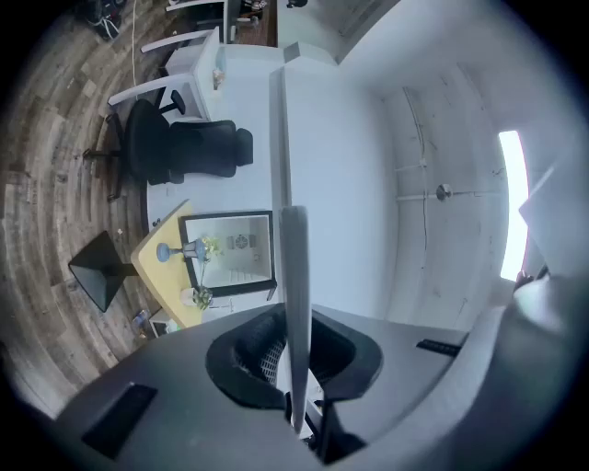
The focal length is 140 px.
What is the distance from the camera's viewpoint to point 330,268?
141.6cm

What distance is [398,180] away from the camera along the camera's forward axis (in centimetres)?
159.0

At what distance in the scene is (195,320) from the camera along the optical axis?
0.571 meters

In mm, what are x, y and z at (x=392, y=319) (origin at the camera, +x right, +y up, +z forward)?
(1570, -1355, 1741)

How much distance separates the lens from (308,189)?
4.034 ft

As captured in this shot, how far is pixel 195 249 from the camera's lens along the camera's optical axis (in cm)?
41.1

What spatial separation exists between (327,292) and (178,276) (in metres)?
1.372

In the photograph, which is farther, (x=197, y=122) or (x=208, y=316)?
(x=208, y=316)

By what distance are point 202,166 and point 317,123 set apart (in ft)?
3.796

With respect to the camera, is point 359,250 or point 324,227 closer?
point 324,227

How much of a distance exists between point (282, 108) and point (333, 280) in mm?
1927

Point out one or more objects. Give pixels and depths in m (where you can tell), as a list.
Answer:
- bright strip light (512,204)
- wall (350,156): 1.326 m

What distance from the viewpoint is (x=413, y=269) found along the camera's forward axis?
149.2 cm

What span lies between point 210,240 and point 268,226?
333 millimetres

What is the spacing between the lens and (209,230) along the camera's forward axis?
78.2cm

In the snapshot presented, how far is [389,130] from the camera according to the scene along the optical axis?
4.843ft

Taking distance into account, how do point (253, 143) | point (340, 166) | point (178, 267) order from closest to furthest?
point (178, 267), point (253, 143), point (340, 166)

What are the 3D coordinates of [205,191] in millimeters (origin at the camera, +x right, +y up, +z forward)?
(-767, 377, 1056)
